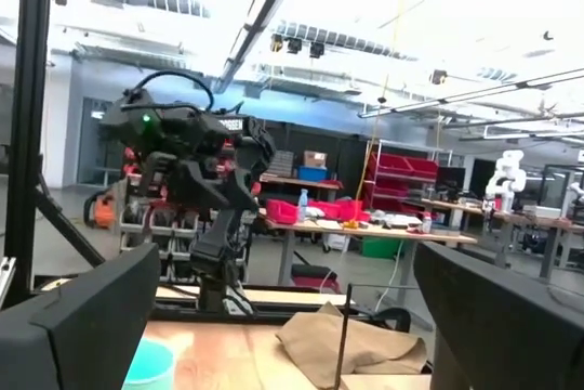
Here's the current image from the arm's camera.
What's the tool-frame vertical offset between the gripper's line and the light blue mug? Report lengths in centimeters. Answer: Relative to where the jaws point in the wrist view, the light blue mug is 28.2cm down.
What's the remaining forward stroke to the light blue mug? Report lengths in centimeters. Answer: The approach-axis offset between the TCP and the light blue mug is 22.9cm.
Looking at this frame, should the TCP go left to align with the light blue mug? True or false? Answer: true
